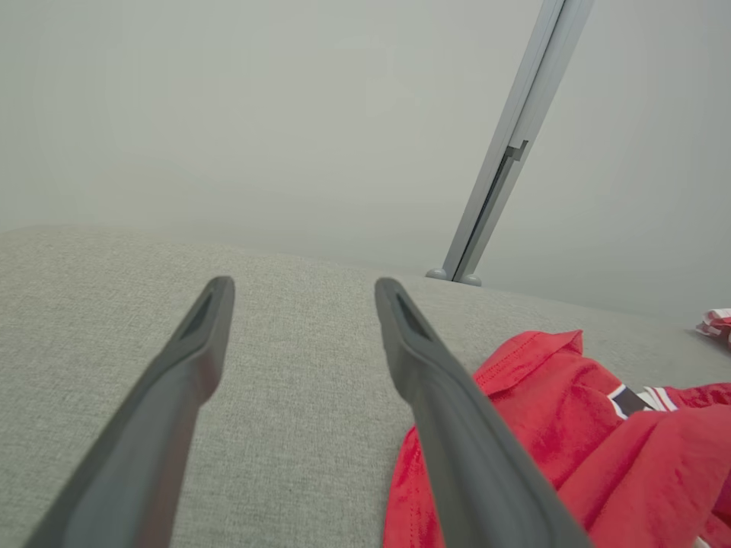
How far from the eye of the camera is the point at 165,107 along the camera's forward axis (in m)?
0.57

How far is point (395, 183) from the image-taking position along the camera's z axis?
66.5cm

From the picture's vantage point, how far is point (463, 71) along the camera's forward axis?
583 mm

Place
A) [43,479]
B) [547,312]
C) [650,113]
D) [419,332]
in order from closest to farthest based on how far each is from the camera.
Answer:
[419,332]
[43,479]
[547,312]
[650,113]

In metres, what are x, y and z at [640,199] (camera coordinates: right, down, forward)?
(0.481, -0.131, 0.703)

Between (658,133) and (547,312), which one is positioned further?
(658,133)

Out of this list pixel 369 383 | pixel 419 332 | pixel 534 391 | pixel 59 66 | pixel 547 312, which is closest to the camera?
pixel 419 332

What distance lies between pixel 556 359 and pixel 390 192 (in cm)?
46.6

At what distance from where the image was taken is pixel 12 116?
55.8 cm

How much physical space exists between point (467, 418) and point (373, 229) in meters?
0.65

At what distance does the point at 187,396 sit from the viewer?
70 mm

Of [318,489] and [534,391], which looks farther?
[534,391]

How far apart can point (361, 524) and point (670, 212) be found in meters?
0.80

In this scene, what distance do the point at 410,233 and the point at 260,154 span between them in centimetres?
30.7

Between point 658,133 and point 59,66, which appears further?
point 658,133

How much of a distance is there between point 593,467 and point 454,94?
55.4 centimetres

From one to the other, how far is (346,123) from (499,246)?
366mm

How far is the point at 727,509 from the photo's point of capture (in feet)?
0.67

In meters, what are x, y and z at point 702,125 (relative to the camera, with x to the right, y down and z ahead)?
(0.548, -0.242, 0.645)

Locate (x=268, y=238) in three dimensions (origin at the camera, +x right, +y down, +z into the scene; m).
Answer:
(-0.186, -0.067, 0.701)

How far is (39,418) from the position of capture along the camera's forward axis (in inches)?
6.89

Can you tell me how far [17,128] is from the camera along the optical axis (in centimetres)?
56.7

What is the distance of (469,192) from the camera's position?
0.68m
